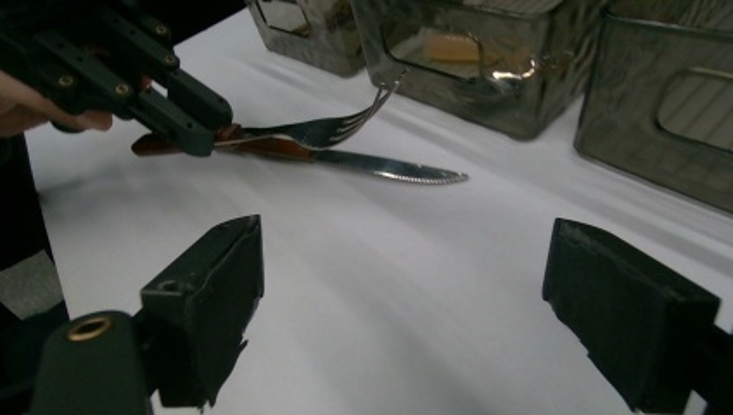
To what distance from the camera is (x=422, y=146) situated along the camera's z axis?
0.814 ft

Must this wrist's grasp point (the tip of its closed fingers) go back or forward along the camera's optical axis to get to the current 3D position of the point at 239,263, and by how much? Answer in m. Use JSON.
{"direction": "back", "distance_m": 0.034}

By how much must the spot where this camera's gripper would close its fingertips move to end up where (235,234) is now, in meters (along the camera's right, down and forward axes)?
(-0.037, -0.003, -0.031)

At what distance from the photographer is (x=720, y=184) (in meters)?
0.160

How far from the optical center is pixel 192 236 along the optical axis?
0.248 metres

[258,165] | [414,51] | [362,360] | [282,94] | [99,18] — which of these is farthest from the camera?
[282,94]

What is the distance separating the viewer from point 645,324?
0.066 metres

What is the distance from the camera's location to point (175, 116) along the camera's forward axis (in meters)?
0.194

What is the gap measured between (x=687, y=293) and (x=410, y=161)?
0.187 metres

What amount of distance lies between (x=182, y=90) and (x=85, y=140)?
25.5 cm

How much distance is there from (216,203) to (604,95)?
239mm

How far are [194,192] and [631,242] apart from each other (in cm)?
27.3

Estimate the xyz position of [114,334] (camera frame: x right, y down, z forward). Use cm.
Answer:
(-3.9, 2.0, 5.8)

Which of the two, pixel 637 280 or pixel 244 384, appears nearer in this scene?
pixel 637 280

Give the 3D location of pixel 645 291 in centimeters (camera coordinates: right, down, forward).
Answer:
(4.9, 1.5, 6.6)

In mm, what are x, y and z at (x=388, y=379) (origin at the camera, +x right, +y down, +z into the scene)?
(10, 72, 159)

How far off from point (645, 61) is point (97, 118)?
269mm

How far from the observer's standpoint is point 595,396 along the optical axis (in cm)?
13.7

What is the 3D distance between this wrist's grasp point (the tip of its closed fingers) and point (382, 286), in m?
0.082

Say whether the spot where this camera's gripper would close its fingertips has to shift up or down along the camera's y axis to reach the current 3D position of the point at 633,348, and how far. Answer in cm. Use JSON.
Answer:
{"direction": "down", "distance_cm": 1.8}

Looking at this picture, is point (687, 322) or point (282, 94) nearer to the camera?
point (687, 322)

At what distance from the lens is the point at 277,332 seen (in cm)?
18.6

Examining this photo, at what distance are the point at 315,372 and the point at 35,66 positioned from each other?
19.4 centimetres

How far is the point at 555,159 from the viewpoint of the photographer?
8.36 inches

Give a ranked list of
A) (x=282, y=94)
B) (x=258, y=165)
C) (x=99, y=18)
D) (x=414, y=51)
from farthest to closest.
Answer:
(x=282, y=94)
(x=414, y=51)
(x=258, y=165)
(x=99, y=18)

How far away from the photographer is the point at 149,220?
10.65 inches

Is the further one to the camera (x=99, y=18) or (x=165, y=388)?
(x=99, y=18)
